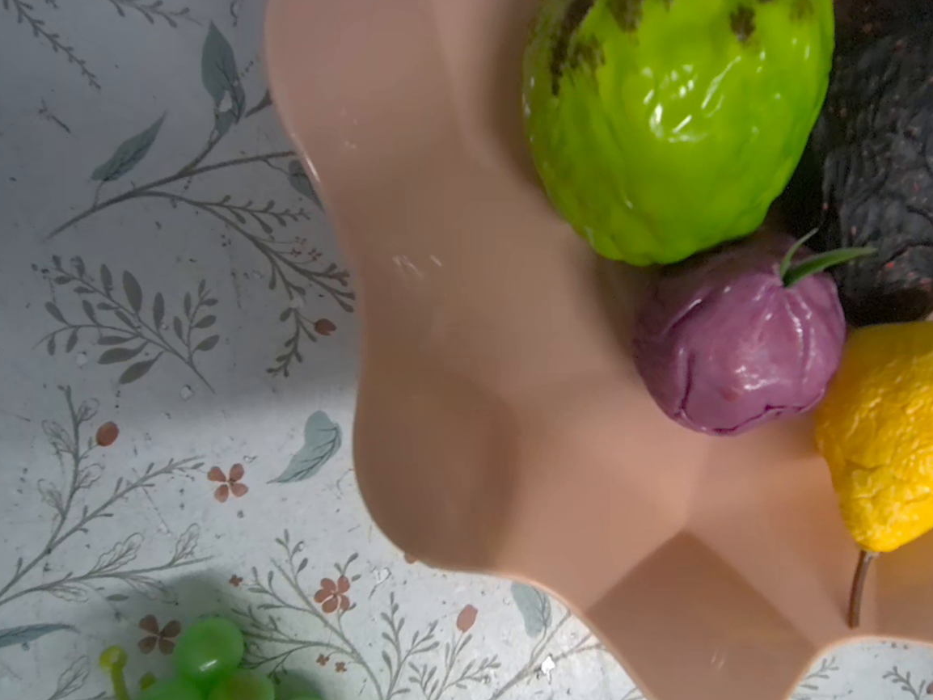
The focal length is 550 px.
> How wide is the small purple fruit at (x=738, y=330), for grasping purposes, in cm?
5.3
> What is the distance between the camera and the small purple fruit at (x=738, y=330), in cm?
13.9
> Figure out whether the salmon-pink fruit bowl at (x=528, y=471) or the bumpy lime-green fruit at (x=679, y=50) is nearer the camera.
bumpy lime-green fruit
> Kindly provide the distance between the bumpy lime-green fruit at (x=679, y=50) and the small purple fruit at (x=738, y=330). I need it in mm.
60
